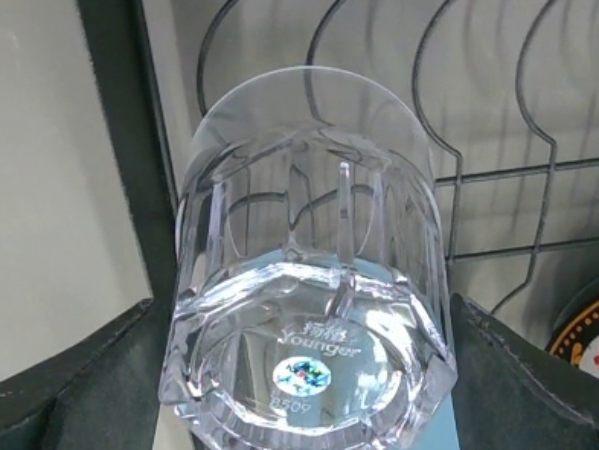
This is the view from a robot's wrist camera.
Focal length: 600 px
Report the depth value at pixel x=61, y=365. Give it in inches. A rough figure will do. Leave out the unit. 4
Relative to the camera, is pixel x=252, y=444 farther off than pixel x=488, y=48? nope
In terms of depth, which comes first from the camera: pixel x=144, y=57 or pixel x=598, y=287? pixel x=144, y=57
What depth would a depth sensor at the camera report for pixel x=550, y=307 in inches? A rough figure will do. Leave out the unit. 11
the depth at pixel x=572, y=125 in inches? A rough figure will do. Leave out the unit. 9
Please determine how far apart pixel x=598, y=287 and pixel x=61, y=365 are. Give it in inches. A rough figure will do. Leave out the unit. 10
